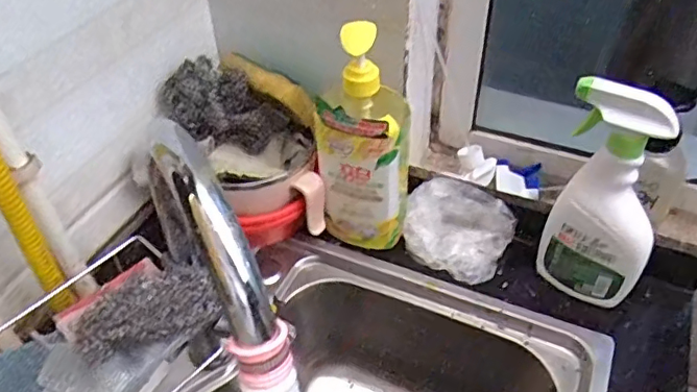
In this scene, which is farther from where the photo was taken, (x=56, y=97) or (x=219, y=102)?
(x=219, y=102)

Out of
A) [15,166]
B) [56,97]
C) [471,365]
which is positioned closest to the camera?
[15,166]

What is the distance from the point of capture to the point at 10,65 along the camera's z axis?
479 mm

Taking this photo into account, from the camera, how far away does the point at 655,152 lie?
0.593 m

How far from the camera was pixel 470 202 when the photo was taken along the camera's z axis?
684 millimetres

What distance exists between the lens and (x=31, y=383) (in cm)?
42.2

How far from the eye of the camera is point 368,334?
0.712m

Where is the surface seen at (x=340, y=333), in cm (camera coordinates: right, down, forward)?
(-1.0, 17.1, 72.6)

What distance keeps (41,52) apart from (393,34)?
0.335 metres

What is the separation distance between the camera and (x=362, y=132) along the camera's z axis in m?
0.572

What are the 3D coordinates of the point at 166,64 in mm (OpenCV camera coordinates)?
(-204, -148, 655)

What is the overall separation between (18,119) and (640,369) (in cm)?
61.7

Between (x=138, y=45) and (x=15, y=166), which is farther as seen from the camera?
(x=138, y=45)

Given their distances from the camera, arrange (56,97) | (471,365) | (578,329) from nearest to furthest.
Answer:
(56,97) → (578,329) → (471,365)

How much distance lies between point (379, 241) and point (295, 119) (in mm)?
176

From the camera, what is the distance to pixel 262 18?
2.147 feet

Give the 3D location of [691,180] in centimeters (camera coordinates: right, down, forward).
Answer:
(41.6, -1.8, 70.4)

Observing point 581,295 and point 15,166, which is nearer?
point 15,166

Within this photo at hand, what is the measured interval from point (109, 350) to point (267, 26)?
403 mm

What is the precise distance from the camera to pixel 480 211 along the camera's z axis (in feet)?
2.247

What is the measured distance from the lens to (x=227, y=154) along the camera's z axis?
0.662 metres

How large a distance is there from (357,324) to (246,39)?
0.366 m

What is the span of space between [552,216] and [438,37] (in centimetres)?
26.4
